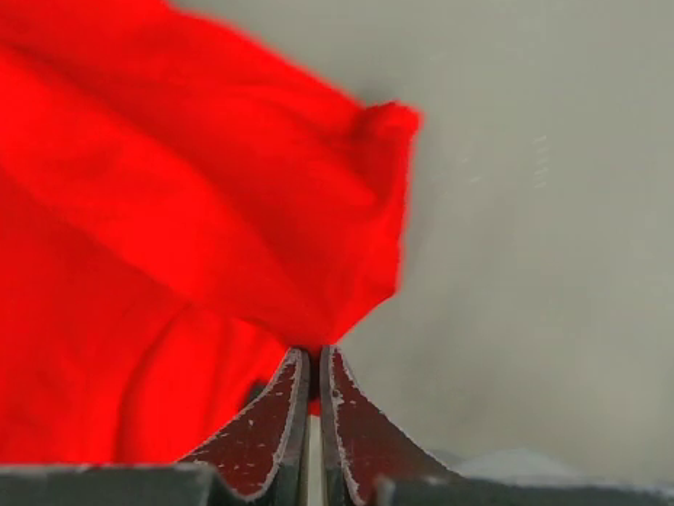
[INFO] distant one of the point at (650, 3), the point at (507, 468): point at (650, 3)
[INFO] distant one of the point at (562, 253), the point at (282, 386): point at (562, 253)
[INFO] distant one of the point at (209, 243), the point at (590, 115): point at (590, 115)
